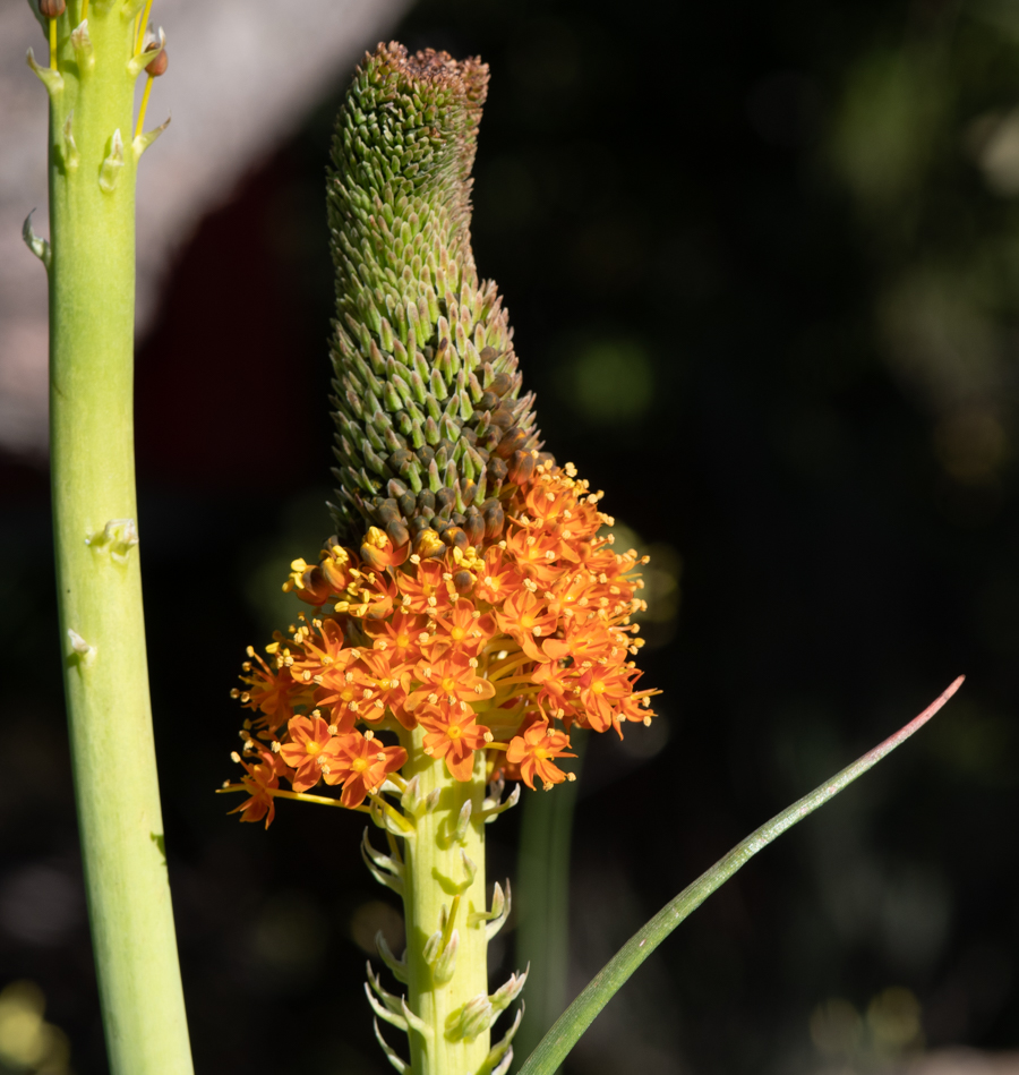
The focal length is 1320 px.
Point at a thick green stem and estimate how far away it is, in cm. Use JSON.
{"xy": [427, 915], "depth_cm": 19.2}
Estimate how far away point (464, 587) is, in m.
0.184
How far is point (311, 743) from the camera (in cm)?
18.2
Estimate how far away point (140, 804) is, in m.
0.182
